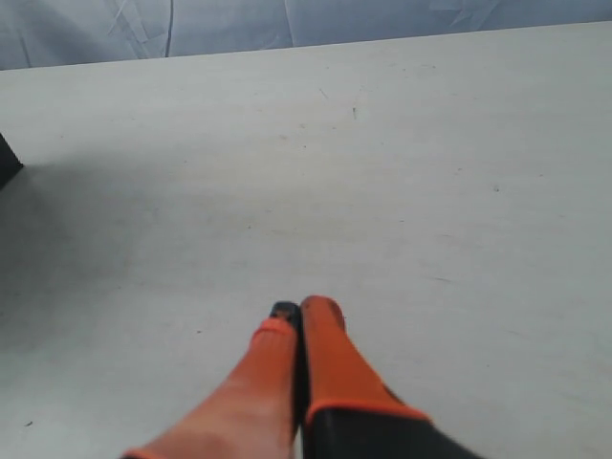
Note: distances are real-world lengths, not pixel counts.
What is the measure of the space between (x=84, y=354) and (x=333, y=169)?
0.243 metres

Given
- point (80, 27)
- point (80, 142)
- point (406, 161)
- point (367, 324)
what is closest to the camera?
point (367, 324)

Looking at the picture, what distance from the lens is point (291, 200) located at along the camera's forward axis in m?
0.402

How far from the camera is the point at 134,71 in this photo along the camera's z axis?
671mm

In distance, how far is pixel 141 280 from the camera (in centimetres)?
35.7

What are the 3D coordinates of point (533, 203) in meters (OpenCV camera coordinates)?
(0.172, -0.005, 0.359)

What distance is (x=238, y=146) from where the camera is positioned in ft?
1.570

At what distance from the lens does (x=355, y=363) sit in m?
0.086

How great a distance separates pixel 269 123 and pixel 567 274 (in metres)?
0.316

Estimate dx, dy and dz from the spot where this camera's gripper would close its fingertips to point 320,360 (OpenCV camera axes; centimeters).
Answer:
(0.3, -0.4, -3.4)

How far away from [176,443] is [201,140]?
0.460m

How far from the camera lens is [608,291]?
293 millimetres

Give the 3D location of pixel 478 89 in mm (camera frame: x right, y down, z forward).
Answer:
(181, -125, 494)

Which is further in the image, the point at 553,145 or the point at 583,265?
the point at 553,145

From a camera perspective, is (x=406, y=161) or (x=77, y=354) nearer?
(x=77, y=354)

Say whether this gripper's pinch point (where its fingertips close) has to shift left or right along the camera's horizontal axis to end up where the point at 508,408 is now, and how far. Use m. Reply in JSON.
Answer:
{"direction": "right", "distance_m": 0.107}

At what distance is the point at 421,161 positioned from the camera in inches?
16.44

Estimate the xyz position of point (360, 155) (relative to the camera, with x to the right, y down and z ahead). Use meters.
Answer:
(0.051, -0.050, 0.437)

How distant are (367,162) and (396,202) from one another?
6.2 centimetres

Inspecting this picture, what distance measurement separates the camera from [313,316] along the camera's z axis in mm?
103

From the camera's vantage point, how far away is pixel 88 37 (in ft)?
2.613

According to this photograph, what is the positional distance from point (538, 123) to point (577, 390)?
0.262 m

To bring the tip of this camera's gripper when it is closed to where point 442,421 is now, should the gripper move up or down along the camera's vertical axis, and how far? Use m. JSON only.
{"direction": "down", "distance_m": 0.079}

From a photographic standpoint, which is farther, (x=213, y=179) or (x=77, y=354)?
(x=213, y=179)

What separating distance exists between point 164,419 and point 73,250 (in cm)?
18.7

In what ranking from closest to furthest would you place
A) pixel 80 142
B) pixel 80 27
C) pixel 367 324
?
pixel 367 324 → pixel 80 142 → pixel 80 27

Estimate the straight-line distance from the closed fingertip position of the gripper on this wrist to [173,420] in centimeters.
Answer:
19.0
